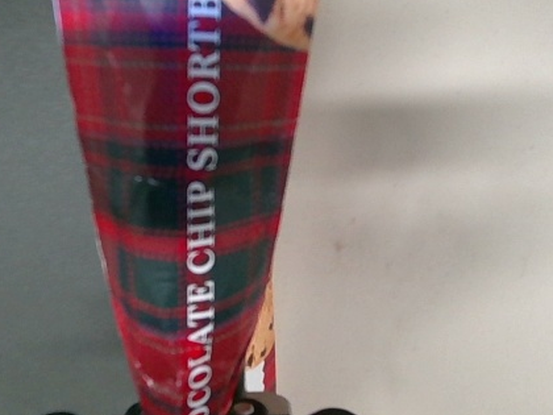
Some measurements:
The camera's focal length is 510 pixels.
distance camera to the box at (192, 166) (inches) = 2.5
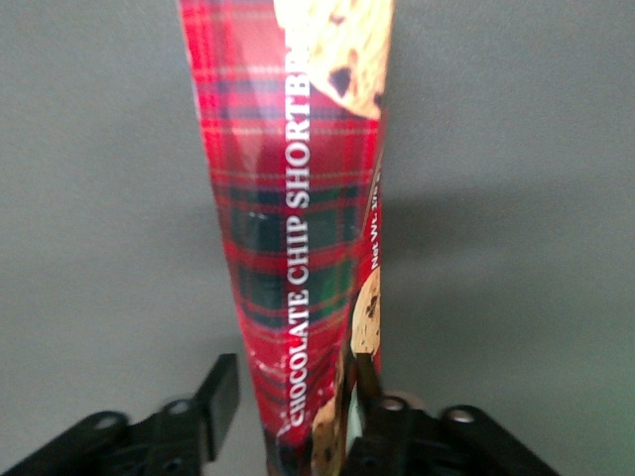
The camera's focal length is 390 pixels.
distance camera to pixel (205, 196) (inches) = 5.9
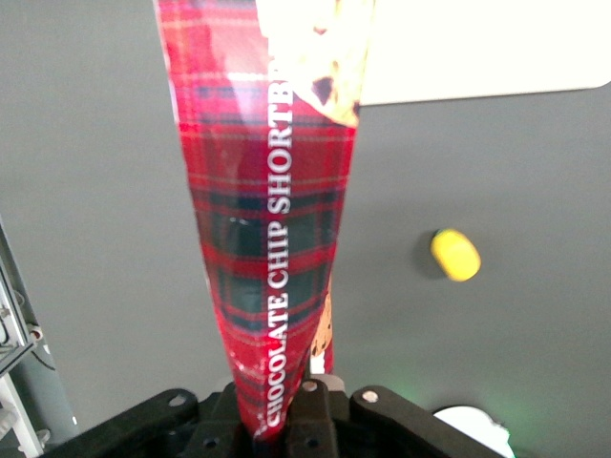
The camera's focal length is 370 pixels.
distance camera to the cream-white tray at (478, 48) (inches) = 17.9
